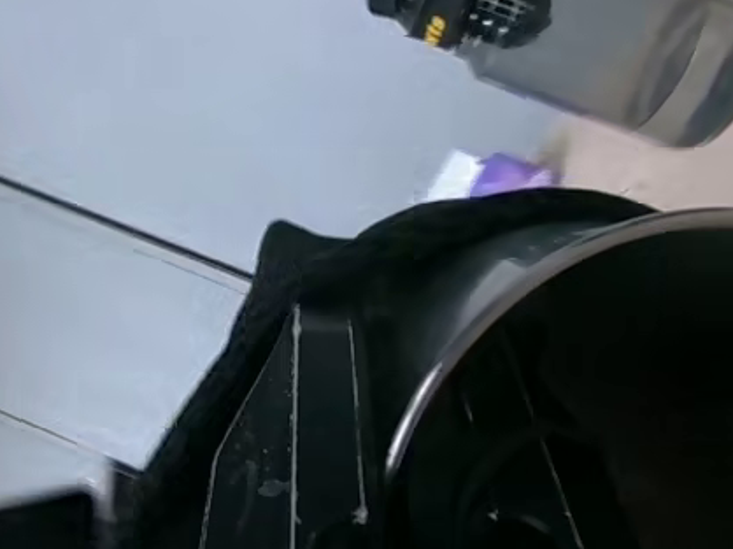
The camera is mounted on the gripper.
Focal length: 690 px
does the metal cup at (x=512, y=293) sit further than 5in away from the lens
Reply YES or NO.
NO
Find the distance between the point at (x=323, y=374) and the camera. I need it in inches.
2.9in
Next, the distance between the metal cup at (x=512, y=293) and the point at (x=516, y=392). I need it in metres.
0.010m
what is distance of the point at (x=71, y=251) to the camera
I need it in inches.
47.3in
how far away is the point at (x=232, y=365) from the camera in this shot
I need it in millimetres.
101mm
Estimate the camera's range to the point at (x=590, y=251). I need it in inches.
2.9in
